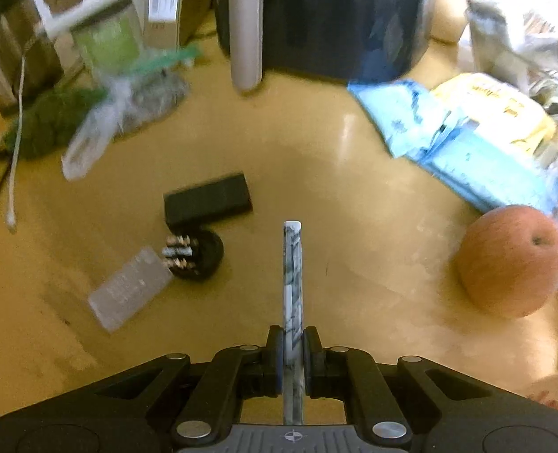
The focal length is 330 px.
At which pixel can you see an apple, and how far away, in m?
(512, 261), 0.164 m

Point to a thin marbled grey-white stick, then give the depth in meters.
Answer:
(291, 274), 0.140 meters

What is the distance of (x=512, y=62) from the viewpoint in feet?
0.82

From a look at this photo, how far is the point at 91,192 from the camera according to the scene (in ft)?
0.97

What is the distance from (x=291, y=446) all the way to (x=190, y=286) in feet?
0.65

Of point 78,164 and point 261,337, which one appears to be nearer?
point 261,337

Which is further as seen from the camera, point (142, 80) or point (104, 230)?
point (142, 80)

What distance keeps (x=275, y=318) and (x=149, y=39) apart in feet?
1.37

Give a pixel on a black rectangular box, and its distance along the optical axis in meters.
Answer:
[208, 202], 0.254 meters

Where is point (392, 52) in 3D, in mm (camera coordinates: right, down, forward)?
(119, -191, 310)

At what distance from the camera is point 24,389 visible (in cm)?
19.1

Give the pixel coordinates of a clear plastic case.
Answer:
[130, 287]

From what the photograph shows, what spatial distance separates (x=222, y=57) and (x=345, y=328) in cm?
39.0

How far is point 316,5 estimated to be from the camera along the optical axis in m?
0.28

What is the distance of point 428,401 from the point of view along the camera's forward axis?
0.198 feet

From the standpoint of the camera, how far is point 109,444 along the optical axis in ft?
0.14

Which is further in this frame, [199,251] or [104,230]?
[104,230]

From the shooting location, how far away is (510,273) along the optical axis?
0.542ft

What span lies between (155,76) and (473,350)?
1.419 ft

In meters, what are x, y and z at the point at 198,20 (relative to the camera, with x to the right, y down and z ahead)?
(-0.135, -0.345, 0.464)

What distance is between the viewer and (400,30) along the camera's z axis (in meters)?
0.29
